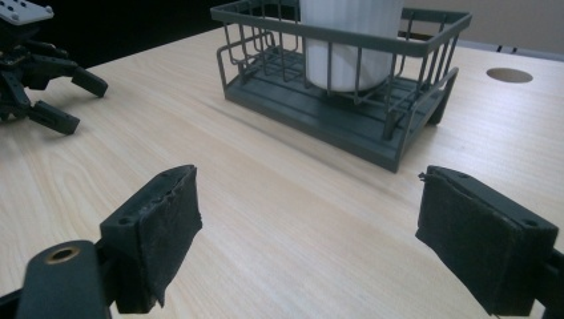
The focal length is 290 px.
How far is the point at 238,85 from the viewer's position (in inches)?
13.94

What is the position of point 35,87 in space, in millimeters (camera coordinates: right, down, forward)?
(-313, -92, 365)

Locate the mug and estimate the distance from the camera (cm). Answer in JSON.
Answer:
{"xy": [349, 16], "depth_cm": 21.0}

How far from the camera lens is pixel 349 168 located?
0.814ft

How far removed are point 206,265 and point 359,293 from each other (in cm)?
9.5

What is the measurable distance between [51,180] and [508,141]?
1.379ft

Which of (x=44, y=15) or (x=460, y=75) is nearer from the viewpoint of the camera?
(x=44, y=15)

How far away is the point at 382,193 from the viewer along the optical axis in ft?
0.731

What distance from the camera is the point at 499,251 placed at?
0.067m

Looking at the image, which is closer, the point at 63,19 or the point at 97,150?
the point at 97,150

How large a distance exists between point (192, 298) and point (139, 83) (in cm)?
36.4

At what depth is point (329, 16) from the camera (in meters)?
0.215

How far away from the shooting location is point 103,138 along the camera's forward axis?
0.314 meters

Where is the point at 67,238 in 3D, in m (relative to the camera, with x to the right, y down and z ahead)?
(-0.155, 0.058, 0.208)

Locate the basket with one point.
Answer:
(405, 100)

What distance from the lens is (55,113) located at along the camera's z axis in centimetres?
30.2

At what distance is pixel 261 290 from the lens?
0.169 metres

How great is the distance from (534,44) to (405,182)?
5.069 ft

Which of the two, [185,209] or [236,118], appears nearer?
[185,209]
